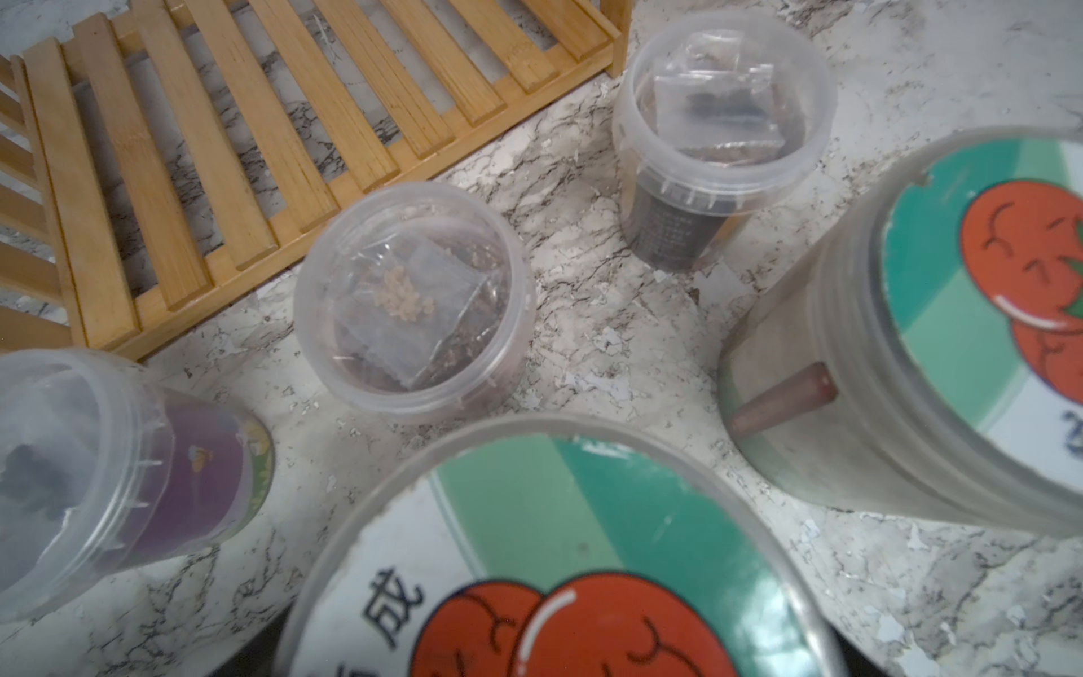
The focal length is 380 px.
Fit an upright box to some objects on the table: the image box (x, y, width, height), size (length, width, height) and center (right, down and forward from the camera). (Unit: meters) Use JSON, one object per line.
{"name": "clear plastic cup", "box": [613, 10, 223, 262], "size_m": [0.069, 0.066, 0.067], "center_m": [0.063, -0.064, 0.156]}

